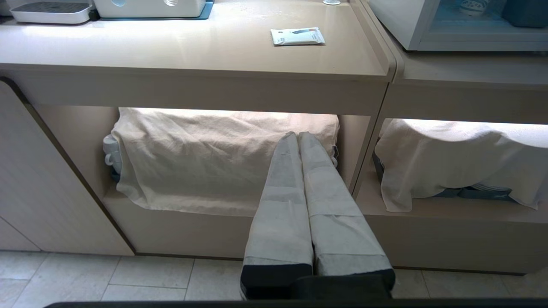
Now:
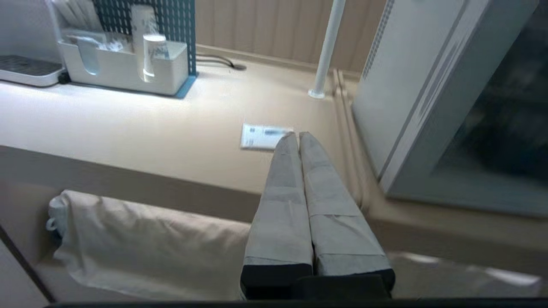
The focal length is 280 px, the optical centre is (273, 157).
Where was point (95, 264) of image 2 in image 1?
[152, 191]
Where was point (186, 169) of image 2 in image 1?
[230, 64]
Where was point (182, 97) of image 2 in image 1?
[206, 18]
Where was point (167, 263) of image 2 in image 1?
[216, 181]
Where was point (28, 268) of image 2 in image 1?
[98, 201]
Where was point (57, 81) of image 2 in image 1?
[88, 18]
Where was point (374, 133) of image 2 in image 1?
[398, 13]
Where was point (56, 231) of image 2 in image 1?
[113, 166]
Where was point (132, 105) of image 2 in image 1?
[163, 28]
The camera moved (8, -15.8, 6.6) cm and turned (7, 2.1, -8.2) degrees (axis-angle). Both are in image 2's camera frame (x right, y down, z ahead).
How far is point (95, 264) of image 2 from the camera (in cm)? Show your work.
In image 1: (152, 191)
Lens distortion: small
Without the rotation = (152, 191) rotated by (-7, -2.1, 8.2) degrees = (131, 208)
Shift in y = 208 − 264 = -56 px
Pixels from centre = 208 − 157 = 51 px
Depth = (focal length × move down − pixels from centre × move ahead) ÷ shift = (280 × (-15.8) − 51 × 6.6) ÷ (-56) = (-4424 − 336.6) ÷ (-56) = -4760.6 ÷ (-56) = 85.0 cm
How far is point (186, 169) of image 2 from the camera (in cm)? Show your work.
In image 1: (230, 64)
Lens distortion: small
Without the rotation = (230, 64) rotated by (-7, -2.1, 8.2) degrees = (232, 94)
Shift in y = 94 − 169 = -75 px
Pixels from centre = 94 − 157 = -63 px
Depth = (focal length × move down − pixels from centre × move ahead) ÷ shift = (280 × (-15.8) − (-63) × 6.6) ÷ (-75) = (-4424 − (-415.8)) ÷ (-75) = -4008.2 ÷ (-75) = 53.4 cm
